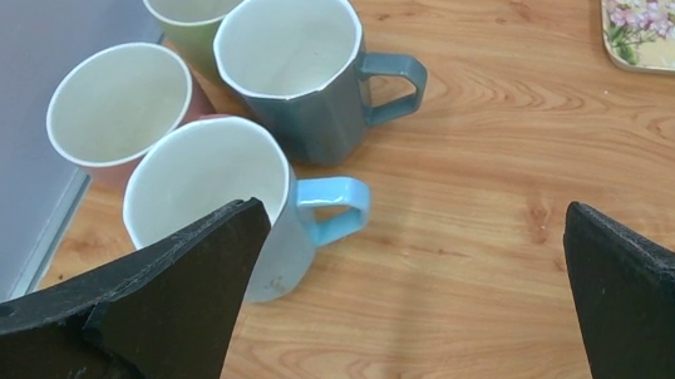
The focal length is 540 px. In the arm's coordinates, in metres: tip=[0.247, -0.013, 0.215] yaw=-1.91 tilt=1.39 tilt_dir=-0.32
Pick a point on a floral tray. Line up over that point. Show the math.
Floral tray: at (674, 32)
Spot straight below the gripper: (433, 342)
Error right in the image ≈ 0.190 m
Error up in the image ≈ 0.228 m
Image right, in the arm's axes = (cos(yaw), sin(yaw)) = (cos(-1.91), sin(-1.91)) = (-0.333, -0.943)
Image up, in the arm's axes = (-sin(yaw), cos(yaw)) = (0.943, -0.333)
Move = error right · image right + error up · image up = 0.190 · (-0.333, -0.943) + 0.228 · (0.943, -0.333) = (0.152, -0.255) m
Goal = tip + move = (0.247, -0.013) + (0.152, -0.255) = (0.399, -0.268) m
Distance to move = √(0.152² + (-0.255)²) = 0.297 m
Lined up to begin with (within 0.02 m)? 0.297 ≥ 0.02, so no
